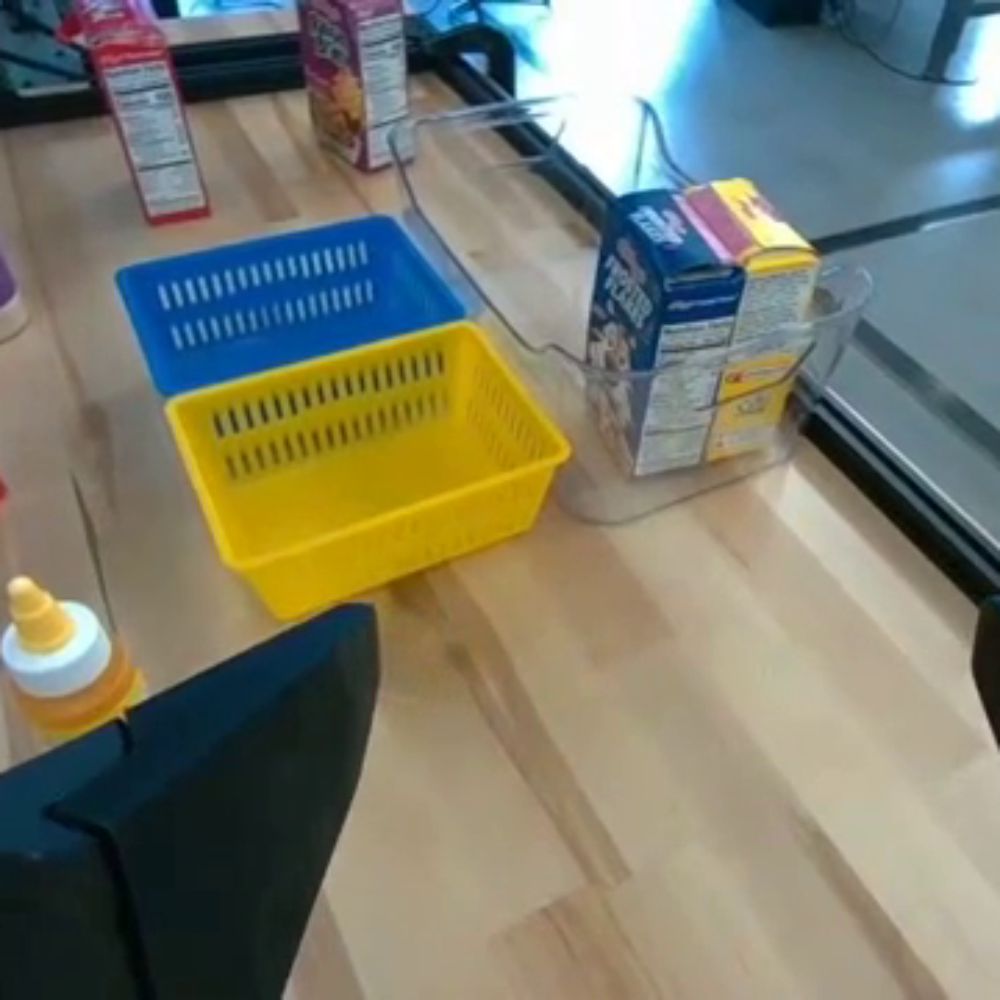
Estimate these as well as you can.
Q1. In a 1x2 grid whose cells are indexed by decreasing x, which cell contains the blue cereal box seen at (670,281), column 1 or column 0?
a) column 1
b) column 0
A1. b

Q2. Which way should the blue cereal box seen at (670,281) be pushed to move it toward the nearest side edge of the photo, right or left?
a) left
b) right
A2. b

